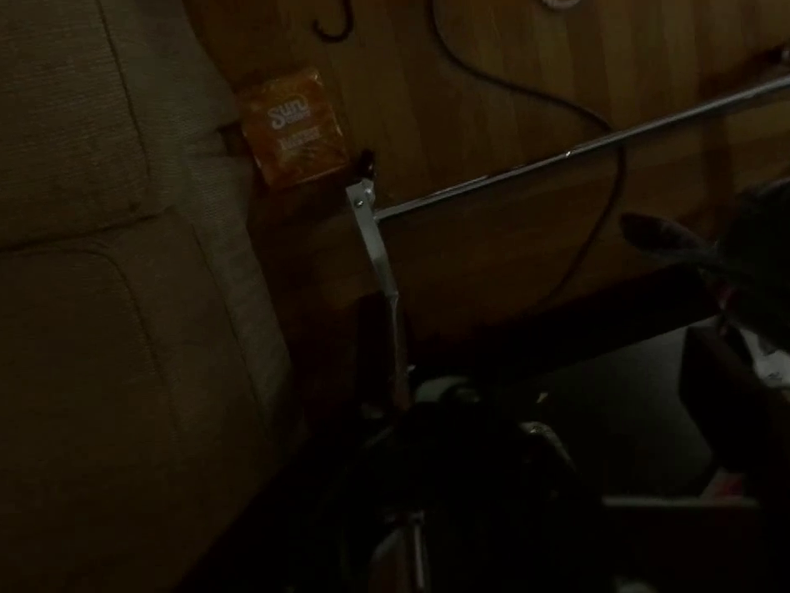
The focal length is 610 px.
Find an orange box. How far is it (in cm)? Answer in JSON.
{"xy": [293, 129], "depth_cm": 93.5}
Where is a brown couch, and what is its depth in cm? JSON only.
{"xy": [67, 284], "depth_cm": 50.7}
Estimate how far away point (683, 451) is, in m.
0.695
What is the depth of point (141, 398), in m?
0.548
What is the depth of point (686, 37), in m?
1.001
